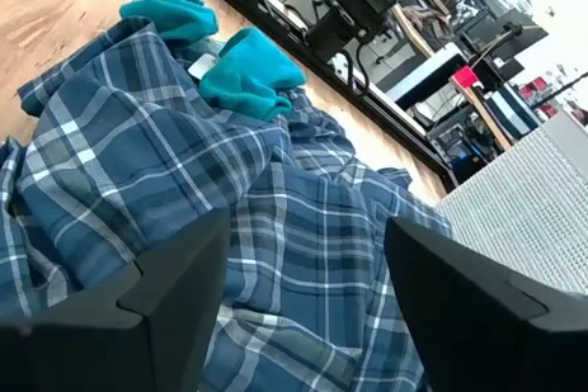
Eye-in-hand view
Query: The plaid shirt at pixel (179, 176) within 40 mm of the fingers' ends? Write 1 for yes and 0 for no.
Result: 0
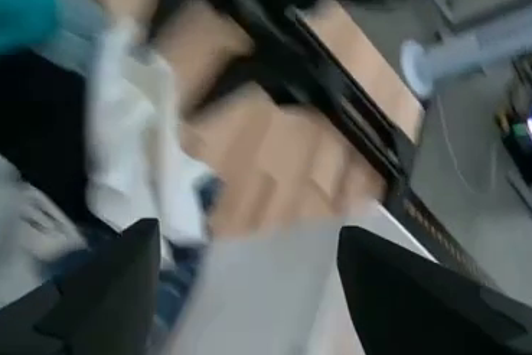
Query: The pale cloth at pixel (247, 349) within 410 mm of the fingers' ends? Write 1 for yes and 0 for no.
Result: 1
